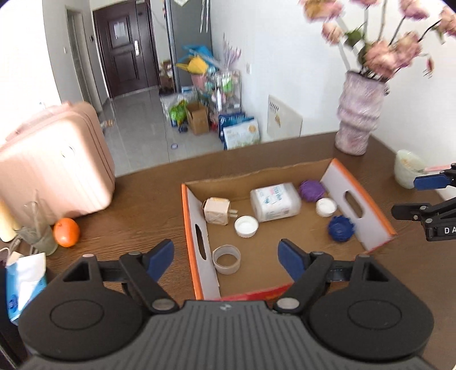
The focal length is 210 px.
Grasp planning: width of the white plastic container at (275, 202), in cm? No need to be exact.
9 cm
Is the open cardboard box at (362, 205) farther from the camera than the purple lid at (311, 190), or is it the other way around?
The purple lid
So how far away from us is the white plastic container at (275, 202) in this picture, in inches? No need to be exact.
15 in
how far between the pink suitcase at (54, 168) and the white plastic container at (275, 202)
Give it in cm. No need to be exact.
43 cm
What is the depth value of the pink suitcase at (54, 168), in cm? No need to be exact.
31 cm
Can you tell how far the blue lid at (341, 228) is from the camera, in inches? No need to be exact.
14 in
